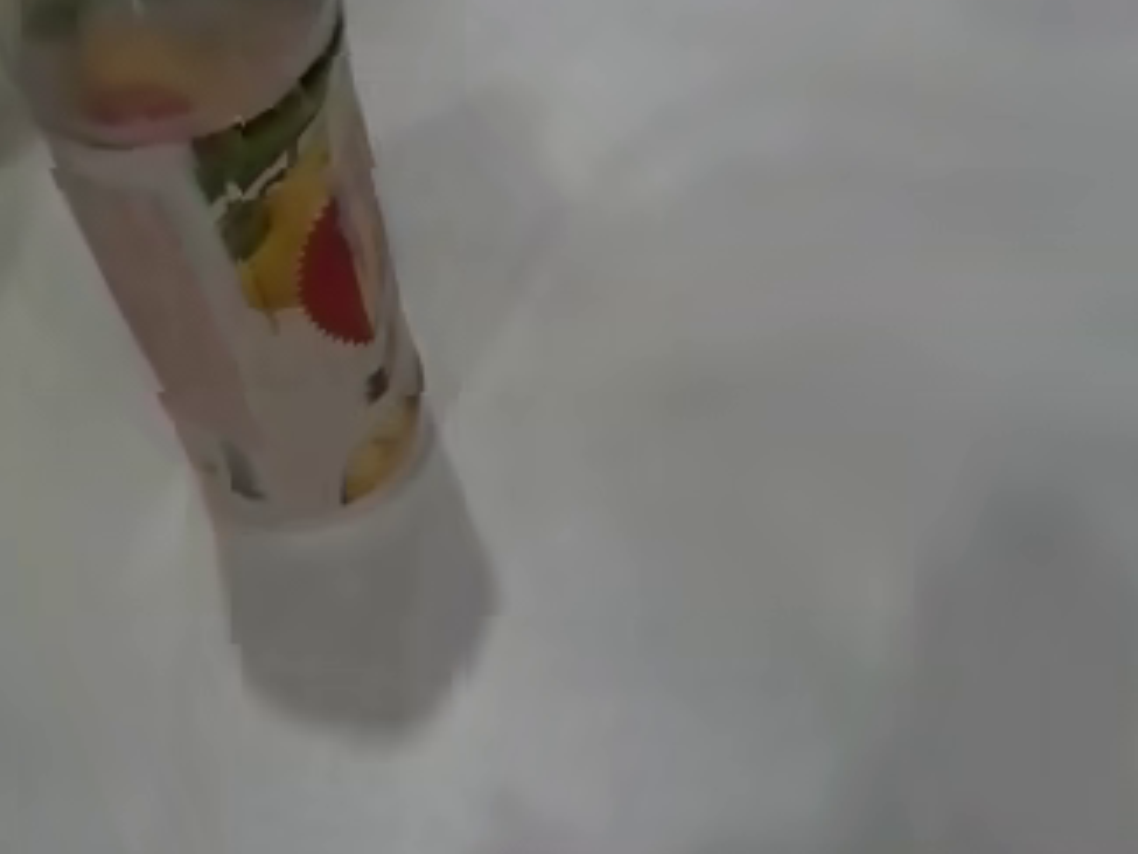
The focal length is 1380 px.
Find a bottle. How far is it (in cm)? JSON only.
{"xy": [222, 148], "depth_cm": 26.2}
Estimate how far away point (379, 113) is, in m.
0.45
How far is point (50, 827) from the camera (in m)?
0.35
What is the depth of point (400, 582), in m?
0.37
